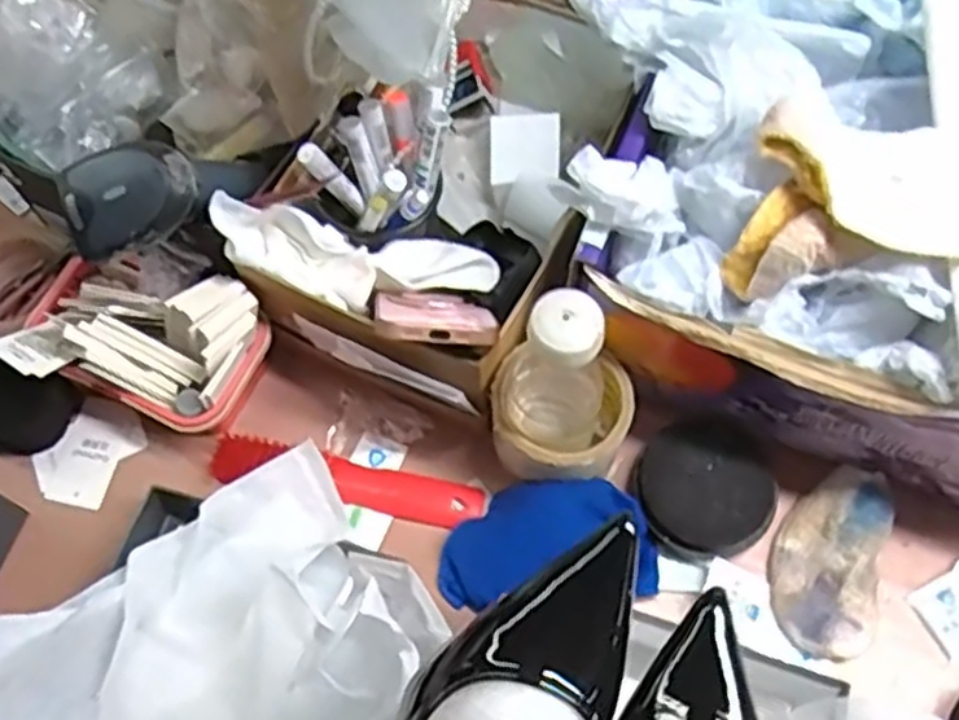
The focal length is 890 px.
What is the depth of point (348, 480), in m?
0.602
